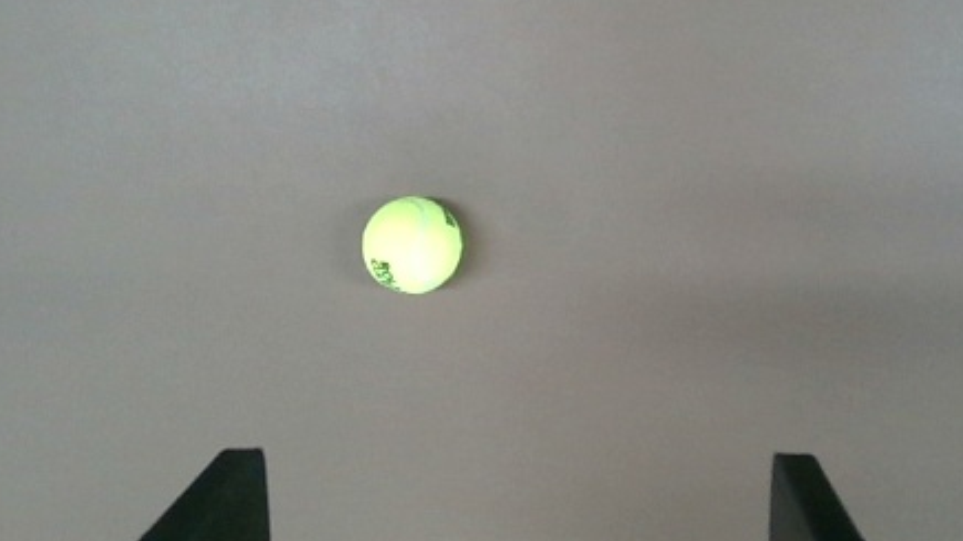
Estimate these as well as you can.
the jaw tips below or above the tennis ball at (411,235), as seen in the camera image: Below.
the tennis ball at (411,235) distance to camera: 58.2 cm.
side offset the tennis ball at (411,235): 9.9 cm to the left.
